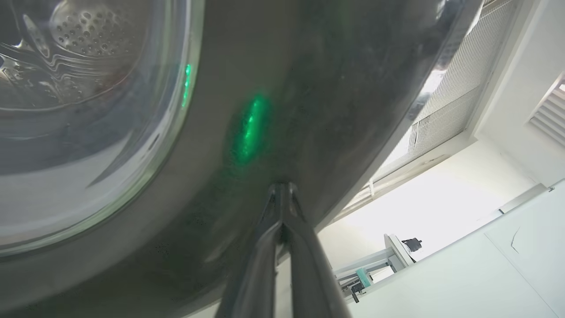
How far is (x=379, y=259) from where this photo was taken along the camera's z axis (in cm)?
141.9

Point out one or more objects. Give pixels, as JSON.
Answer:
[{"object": "glass window", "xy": [66, 111]}]

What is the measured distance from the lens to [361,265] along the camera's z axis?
4.740 ft
